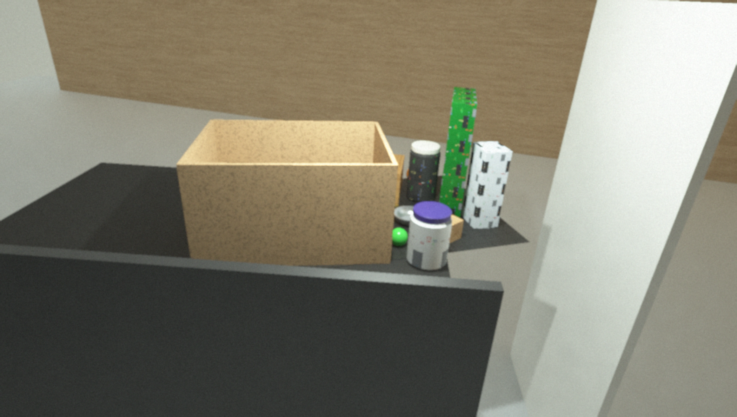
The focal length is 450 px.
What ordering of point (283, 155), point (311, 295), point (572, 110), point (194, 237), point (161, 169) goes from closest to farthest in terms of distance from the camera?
1. point (311, 295)
2. point (194, 237)
3. point (283, 155)
4. point (572, 110)
5. point (161, 169)

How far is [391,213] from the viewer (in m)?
0.884

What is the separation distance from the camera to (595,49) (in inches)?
43.10

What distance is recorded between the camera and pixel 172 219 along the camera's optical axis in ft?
3.506

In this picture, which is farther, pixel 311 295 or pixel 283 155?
pixel 283 155

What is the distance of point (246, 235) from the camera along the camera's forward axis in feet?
2.858

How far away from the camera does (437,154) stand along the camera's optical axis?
1.163 metres

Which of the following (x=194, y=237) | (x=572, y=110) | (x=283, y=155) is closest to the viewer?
(x=194, y=237)

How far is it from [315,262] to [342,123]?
0.366 m

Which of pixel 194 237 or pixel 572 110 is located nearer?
pixel 194 237

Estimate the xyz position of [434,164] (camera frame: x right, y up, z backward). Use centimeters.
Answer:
(17.1, 11.4, -116.3)

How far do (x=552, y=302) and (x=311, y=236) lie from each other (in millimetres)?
762

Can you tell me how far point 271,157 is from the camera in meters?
1.110

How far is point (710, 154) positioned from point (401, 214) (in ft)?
2.072

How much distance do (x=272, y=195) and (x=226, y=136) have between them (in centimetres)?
32.1

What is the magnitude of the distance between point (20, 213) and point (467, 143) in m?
1.069

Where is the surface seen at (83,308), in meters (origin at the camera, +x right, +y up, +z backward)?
(-0.383, -0.135, -0.600)

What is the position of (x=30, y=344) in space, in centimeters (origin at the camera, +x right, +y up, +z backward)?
(-48.2, -19.4, -63.7)

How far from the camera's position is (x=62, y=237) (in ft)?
3.191

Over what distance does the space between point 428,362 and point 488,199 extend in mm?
551

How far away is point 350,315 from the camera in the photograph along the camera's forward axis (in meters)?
0.576

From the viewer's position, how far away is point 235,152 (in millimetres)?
1093
